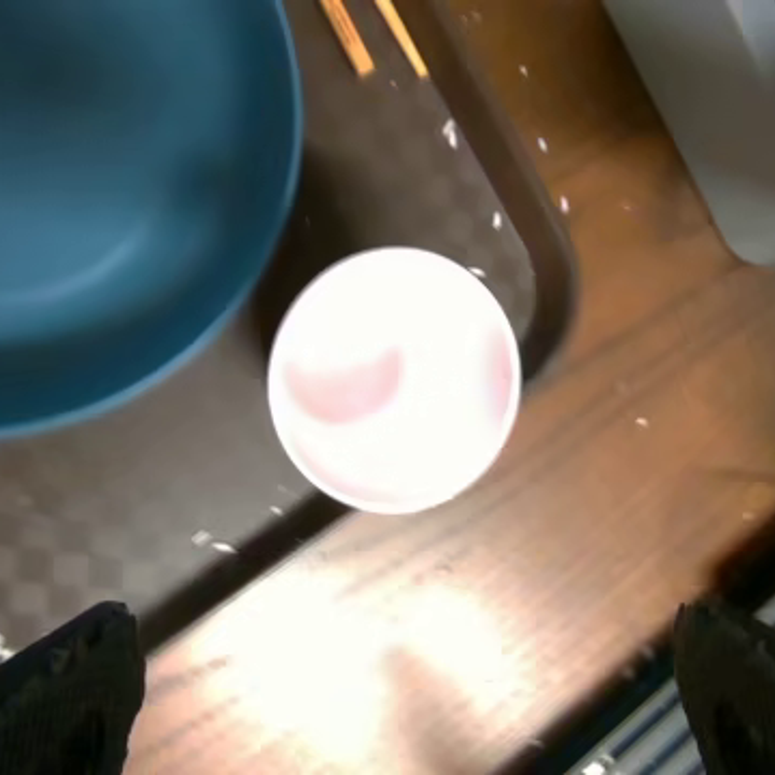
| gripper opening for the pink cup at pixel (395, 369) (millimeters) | 78 |
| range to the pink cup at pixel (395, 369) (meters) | 0.236 |
